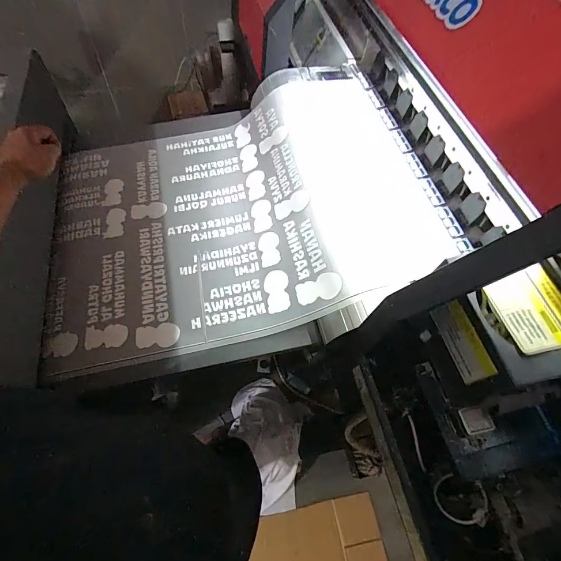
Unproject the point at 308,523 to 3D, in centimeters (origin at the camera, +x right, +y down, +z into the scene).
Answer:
(10.2, 90.9, 120.2)

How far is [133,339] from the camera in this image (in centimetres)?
60.5

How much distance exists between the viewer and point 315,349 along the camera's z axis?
1.466 m

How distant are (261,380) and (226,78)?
4.109ft

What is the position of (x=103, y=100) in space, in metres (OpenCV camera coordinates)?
(-0.709, -0.718, 1.295)

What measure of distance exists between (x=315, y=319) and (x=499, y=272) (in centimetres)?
29.1

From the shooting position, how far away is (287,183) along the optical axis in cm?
72.2

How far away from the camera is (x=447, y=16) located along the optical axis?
46.3cm

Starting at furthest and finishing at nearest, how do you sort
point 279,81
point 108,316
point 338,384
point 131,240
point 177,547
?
point 338,384
point 279,81
point 131,240
point 108,316
point 177,547

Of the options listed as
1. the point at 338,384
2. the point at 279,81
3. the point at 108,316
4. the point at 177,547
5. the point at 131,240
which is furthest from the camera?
the point at 338,384

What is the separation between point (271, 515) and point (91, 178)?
4.189 feet

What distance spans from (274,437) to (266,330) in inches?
30.74

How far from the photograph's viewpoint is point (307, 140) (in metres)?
0.745

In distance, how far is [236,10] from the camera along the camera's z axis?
4.196 feet

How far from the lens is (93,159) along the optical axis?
84.7 centimetres

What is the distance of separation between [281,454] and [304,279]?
32.49 inches

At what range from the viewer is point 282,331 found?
0.599 metres

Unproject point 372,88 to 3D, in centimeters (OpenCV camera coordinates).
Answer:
(22.2, -46.8, 83.3)

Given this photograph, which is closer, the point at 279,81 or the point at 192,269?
the point at 192,269

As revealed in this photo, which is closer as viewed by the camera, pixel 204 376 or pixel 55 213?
pixel 55 213

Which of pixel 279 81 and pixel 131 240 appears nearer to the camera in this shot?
pixel 131 240

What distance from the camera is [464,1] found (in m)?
0.452

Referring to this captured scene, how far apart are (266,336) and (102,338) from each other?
311mm
